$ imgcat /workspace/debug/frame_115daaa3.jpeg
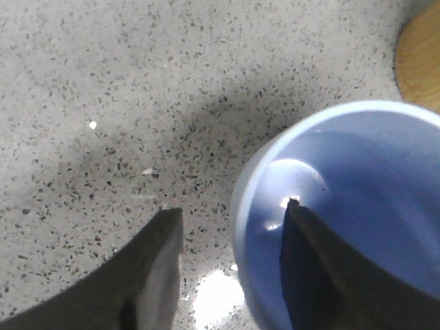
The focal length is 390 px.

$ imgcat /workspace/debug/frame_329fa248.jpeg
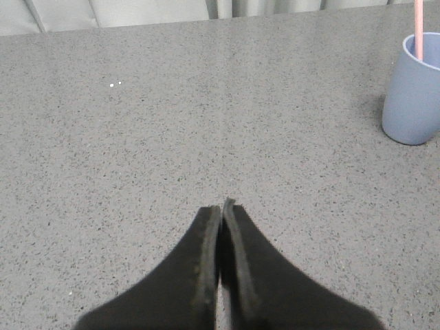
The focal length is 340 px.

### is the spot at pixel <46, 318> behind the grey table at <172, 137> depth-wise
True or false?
False.

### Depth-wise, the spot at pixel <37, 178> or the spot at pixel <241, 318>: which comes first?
The spot at pixel <241, 318> is nearer the lens.

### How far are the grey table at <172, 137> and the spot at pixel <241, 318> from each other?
Looks like 339 mm.

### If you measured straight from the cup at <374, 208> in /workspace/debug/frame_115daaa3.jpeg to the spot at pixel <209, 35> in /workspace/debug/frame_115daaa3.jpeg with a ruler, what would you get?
Around 123 mm, point to point.

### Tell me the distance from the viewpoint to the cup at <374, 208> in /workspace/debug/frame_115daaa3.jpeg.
169 mm, roughly.

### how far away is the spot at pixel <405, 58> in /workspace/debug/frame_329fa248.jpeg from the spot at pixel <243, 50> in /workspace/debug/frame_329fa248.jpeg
About 262 mm.

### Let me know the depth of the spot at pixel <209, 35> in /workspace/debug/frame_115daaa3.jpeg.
The spot at pixel <209, 35> in /workspace/debug/frame_115daaa3.jpeg sits about 211 mm away.

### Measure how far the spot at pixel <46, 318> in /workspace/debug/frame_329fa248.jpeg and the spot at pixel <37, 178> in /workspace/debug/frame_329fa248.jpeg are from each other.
Estimated: 151 mm.

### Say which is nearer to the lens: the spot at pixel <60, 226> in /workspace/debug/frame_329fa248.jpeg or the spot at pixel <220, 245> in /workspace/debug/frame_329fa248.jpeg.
That's the spot at pixel <220, 245> in /workspace/debug/frame_329fa248.jpeg.

